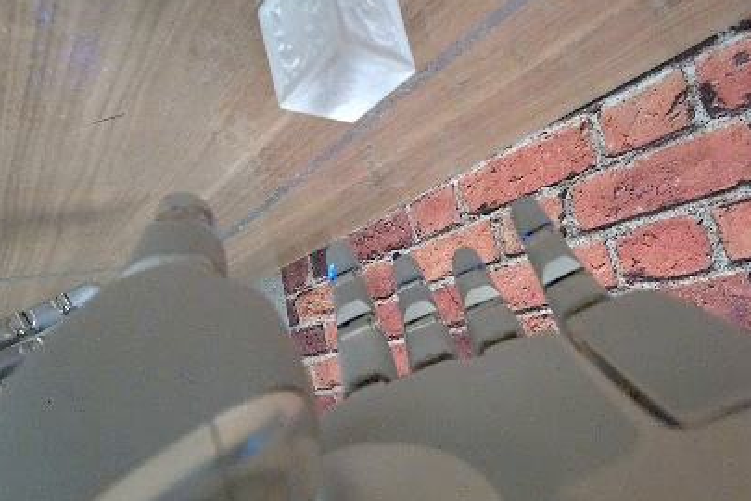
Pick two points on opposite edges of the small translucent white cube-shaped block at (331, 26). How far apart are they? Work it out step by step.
Actual size: about 7.0 cm
Edges: (265, 44), (397, 9)
Size in pixels = sqrt((397 - 265)^2 + (44 - 9)^2) = 137 px
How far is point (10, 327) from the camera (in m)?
0.309
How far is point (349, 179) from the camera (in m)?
0.508
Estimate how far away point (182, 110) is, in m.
0.282
